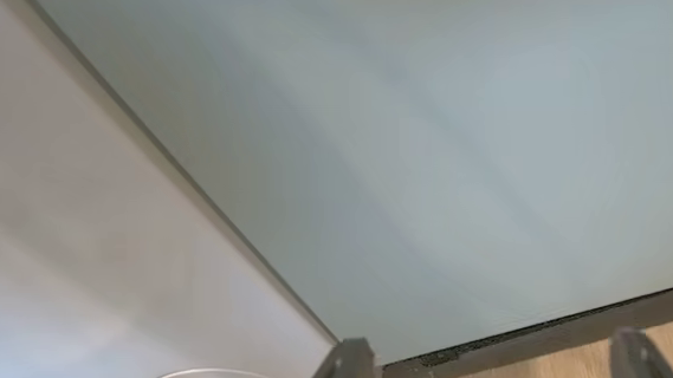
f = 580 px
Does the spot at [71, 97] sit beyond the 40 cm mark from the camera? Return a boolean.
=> False
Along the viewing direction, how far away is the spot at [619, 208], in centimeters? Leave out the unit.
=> 31.1
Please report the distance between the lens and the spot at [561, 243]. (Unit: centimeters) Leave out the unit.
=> 33.2
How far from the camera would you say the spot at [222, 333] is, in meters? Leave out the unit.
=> 0.403
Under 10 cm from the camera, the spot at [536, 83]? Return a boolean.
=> False
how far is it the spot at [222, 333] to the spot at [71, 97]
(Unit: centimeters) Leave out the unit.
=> 18.3
